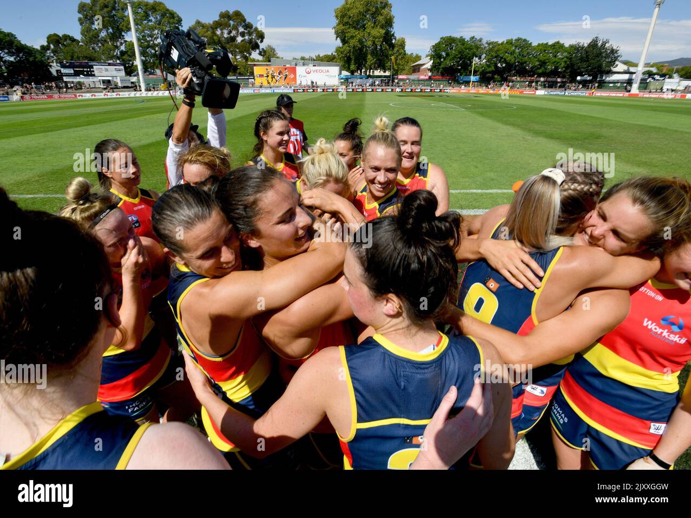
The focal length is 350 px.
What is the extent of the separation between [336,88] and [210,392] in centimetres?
5181

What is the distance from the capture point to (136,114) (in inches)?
858

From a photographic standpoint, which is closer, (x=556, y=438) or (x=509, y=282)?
(x=509, y=282)

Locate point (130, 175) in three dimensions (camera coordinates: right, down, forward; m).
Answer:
(-2.33, -0.91, 3.75)

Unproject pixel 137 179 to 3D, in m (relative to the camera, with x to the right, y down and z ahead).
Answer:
(-2.34, -0.89, 3.89)

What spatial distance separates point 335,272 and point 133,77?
75312 mm

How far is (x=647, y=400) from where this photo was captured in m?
2.02

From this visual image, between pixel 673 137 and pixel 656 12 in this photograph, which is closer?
pixel 673 137

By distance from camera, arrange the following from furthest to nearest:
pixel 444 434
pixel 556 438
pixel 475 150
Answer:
pixel 475 150 → pixel 556 438 → pixel 444 434

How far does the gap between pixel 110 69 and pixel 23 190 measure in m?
70.1

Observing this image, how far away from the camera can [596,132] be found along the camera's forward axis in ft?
52.5

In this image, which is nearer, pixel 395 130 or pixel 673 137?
pixel 395 130

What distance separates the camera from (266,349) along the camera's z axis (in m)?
2.21

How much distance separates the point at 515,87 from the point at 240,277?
64458mm

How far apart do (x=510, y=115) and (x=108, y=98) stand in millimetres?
41010

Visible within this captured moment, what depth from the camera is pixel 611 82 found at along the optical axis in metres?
51.8

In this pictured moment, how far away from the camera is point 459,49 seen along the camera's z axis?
237 ft

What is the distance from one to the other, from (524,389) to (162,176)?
1015 centimetres

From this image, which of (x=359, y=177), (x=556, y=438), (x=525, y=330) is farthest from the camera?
(x=359, y=177)

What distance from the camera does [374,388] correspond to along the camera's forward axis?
1306 mm

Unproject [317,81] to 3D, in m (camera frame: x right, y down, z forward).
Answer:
(-4.18, -26.78, 52.45)

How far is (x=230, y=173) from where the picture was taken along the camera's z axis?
6.69 ft

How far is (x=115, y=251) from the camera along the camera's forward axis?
2329 millimetres
